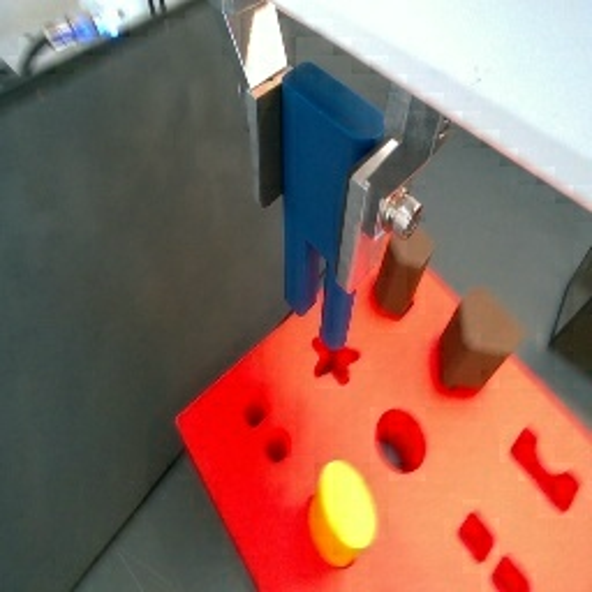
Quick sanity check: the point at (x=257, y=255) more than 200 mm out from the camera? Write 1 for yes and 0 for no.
1
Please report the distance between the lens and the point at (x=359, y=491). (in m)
0.188
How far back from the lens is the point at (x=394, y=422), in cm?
27.4
